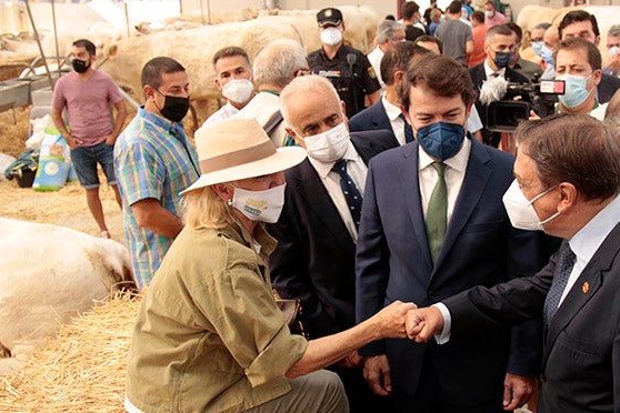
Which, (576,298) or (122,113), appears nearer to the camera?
(576,298)

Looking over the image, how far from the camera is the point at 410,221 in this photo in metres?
2.51

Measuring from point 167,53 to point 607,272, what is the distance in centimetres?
1082

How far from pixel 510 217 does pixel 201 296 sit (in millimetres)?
968

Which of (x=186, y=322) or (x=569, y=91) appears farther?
(x=569, y=91)

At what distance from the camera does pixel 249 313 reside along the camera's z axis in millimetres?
2112

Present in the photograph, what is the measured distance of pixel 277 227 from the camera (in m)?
2.97

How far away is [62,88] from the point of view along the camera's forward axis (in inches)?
275

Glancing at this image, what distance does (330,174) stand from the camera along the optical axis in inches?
119

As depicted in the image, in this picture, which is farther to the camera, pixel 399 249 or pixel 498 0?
pixel 498 0

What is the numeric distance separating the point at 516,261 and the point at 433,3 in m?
16.4

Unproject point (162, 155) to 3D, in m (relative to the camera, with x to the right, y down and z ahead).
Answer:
(-0.76, -0.26, 3.83)

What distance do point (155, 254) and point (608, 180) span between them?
263cm

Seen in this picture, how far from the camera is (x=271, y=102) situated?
413cm

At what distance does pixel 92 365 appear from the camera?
3.17 metres

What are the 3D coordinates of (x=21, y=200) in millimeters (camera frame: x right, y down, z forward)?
(-3399, -68, 8880)

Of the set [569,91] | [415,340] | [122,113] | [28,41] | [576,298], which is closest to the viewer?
[576,298]

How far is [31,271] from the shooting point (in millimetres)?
3884

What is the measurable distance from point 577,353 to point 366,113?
266 cm

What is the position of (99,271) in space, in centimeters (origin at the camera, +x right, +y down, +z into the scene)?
(-115, 36, 407)

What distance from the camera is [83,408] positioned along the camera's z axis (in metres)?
2.81

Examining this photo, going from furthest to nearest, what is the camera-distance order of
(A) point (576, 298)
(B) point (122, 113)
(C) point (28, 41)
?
(C) point (28, 41) > (B) point (122, 113) > (A) point (576, 298)

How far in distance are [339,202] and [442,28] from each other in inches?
278
